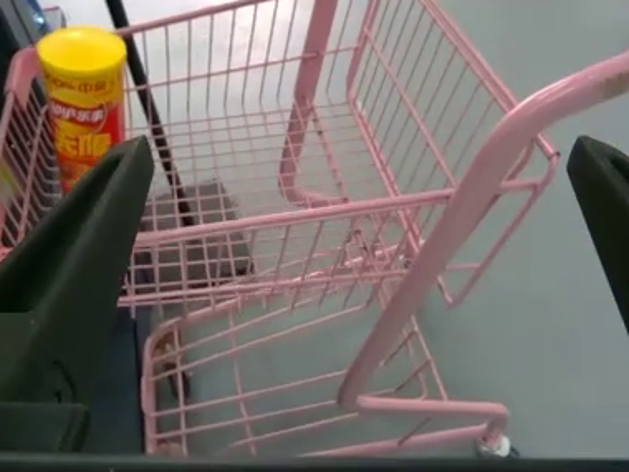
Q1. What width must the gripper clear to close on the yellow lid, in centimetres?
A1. 6.8 cm

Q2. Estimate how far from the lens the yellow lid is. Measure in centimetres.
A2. 44.9 cm

